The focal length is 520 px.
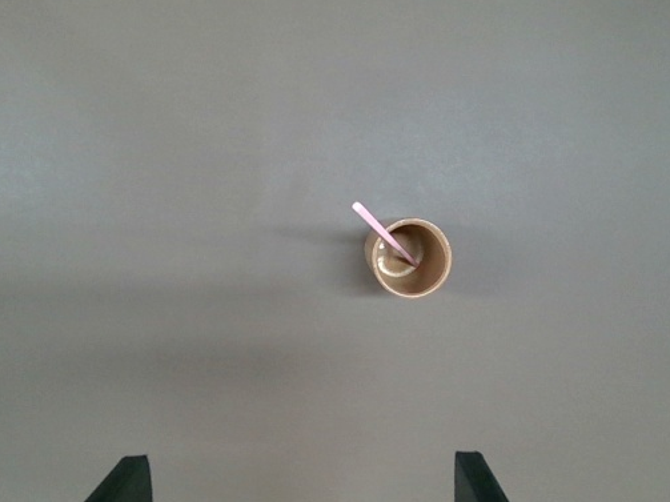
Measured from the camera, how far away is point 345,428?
2.197ft

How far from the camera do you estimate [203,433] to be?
2.206 feet

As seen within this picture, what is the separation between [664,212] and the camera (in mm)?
641

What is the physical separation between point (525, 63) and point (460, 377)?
399mm

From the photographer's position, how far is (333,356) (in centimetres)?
66.2

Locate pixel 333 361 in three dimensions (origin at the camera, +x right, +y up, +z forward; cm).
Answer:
(-0.2, -14.4, 66.3)

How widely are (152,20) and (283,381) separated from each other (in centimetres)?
47.4

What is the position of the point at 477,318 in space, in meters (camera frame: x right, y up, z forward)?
(0.182, -0.088, 0.655)

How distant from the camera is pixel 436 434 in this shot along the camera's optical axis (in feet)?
2.193

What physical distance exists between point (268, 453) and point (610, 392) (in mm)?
458

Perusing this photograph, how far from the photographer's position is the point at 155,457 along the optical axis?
26.60 inches

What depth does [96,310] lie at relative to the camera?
661 mm

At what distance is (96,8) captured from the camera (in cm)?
63.1

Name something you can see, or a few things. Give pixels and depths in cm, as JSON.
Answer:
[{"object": "chopstick", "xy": [384, 233], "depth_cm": 53.1}]

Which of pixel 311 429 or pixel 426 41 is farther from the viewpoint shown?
pixel 311 429

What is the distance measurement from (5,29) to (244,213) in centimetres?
36.2
